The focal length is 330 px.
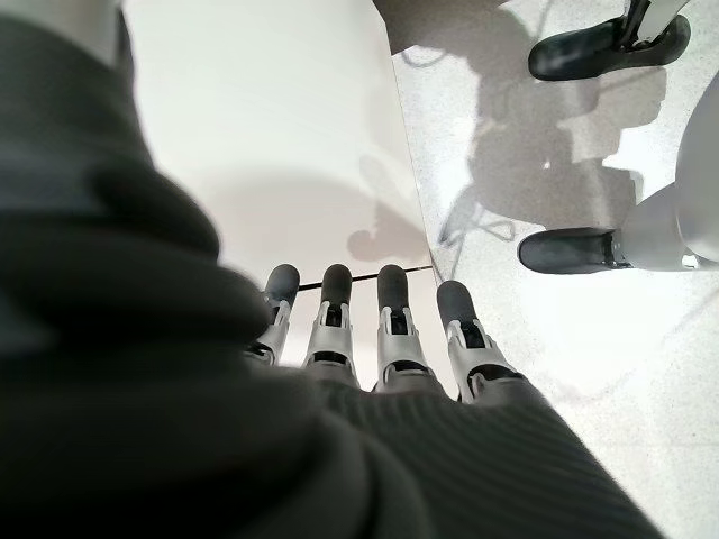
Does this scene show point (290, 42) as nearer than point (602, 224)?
Yes

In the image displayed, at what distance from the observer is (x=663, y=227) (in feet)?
0.882

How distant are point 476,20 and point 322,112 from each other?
427 mm

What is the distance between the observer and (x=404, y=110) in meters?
0.613

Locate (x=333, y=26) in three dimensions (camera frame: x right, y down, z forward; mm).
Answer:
(1, -291, 391)

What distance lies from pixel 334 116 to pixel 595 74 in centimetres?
40.4

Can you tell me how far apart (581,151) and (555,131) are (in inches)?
1.85

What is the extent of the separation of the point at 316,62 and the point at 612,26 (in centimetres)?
40.4

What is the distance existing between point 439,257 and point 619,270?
0.793ft

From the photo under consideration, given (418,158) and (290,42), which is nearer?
(290,42)

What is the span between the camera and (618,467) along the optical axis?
0.451 m

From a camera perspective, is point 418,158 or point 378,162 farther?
point 418,158

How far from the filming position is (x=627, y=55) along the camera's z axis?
1.399ft

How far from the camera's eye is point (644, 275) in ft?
1.456

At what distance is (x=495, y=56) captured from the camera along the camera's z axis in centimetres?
54.3

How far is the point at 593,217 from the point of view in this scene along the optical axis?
475 millimetres

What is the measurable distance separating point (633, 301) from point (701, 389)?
13.3 cm

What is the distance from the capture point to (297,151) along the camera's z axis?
0.966ft

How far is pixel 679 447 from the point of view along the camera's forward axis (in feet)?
1.380

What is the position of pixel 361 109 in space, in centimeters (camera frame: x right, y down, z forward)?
(3.6, -20.1, 40.9)

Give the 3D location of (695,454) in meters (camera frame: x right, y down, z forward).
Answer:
(0.472, 0.236, 0.412)
